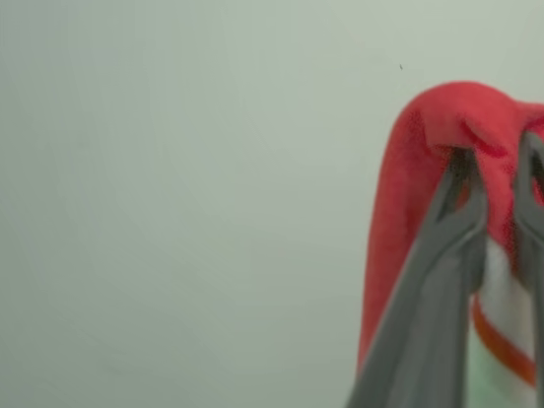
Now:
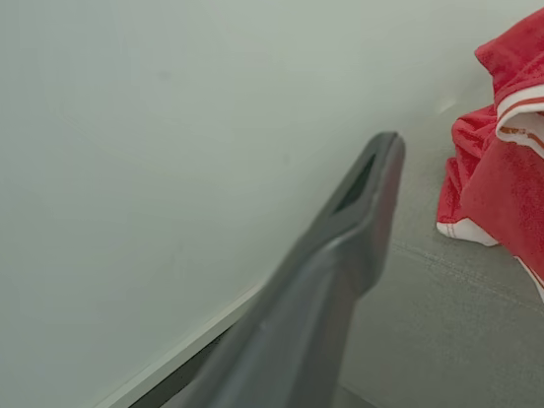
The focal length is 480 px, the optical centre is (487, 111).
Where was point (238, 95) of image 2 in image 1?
hidden
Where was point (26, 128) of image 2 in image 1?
[331, 196]
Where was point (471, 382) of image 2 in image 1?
out of view
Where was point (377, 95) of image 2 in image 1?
out of view
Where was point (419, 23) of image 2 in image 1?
out of view
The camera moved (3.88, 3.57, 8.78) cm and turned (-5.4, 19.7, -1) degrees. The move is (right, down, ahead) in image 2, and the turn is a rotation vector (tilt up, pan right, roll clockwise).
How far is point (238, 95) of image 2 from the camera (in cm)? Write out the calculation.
Match in image 1: hidden, so can't triangulate
Depth ~ 64.7 cm
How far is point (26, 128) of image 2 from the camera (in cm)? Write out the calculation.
Match in image 1: (331, 196)
Lens distortion: too large to triangulate
Depth ~ 45.0 cm
